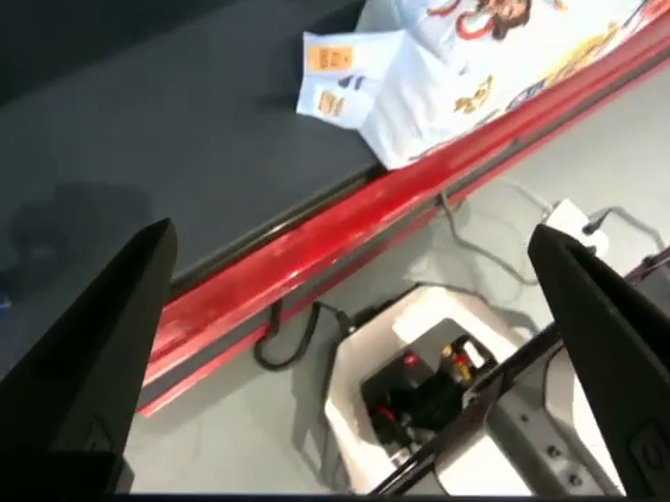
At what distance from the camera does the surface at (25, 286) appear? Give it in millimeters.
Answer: Looks like 253 mm.
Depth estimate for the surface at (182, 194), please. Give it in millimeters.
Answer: Its depth is about 276 mm.
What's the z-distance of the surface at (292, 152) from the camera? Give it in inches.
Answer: 11.5 in or so.
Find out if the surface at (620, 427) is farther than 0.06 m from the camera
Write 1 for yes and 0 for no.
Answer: 1
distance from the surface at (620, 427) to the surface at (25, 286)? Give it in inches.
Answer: roughly 11.1 in
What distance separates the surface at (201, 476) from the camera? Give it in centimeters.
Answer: About 116.0 cm.
